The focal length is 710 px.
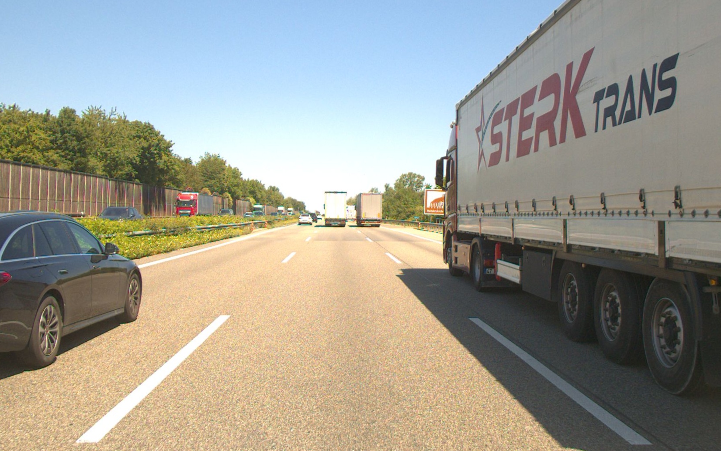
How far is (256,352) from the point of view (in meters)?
7.88

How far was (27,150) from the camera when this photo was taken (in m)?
69.0

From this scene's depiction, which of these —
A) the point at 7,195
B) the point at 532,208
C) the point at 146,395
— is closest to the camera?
the point at 146,395

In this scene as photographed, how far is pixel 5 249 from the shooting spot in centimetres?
650

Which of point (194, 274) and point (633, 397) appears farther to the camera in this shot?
point (194, 274)

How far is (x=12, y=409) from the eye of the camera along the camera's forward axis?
18.1 feet

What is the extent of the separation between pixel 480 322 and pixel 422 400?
4433mm

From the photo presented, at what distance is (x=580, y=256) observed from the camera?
8.86 m

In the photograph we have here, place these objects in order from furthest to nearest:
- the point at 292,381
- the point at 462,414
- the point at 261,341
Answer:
1. the point at 261,341
2. the point at 292,381
3. the point at 462,414

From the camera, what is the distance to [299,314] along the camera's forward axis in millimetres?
10927

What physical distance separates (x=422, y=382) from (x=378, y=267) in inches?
549

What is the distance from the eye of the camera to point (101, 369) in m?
6.93

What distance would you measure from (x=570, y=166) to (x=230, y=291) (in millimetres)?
7783

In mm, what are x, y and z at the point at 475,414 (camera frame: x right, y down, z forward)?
(892, 1394, 5492)

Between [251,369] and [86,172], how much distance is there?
78161 millimetres

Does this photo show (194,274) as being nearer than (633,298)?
No

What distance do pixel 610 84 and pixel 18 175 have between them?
62.6 m

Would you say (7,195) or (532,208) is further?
(7,195)

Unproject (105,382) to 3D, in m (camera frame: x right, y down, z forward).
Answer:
(-2.29, 1.34, 6.36)

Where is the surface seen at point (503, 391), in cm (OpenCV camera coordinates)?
(125, 138, 621)

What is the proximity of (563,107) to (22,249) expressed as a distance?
6.43 m

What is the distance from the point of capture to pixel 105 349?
791cm

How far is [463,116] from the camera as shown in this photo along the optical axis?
56.6 feet
